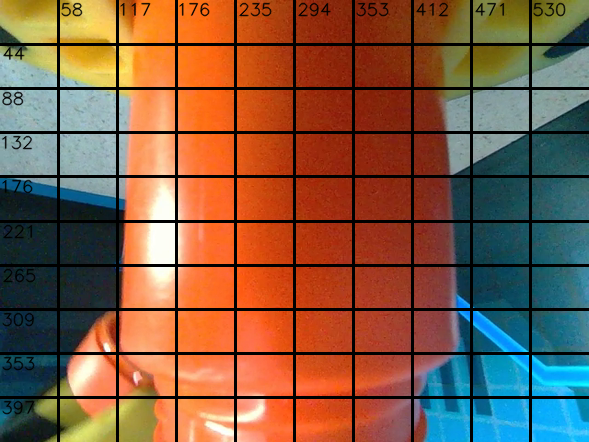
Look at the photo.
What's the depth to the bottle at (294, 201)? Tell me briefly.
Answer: Roughly 45 millimeters from the viewpoint.
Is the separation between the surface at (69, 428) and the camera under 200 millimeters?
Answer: yes
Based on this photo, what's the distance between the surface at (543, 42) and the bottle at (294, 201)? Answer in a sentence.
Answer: The distance is about 51 millimeters.
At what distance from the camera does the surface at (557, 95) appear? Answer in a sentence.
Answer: Its depth is about 347 millimeters.
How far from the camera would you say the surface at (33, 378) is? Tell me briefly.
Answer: Roughly 478 millimeters.
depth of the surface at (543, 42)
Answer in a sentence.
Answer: The depth is 59 millimeters.
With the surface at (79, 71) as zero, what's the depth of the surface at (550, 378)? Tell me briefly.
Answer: 280 millimeters, approximately.
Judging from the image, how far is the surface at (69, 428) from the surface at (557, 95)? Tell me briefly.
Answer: Straight line: 455 millimeters.
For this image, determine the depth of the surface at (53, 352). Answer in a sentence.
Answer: I'd estimate 498 millimeters.
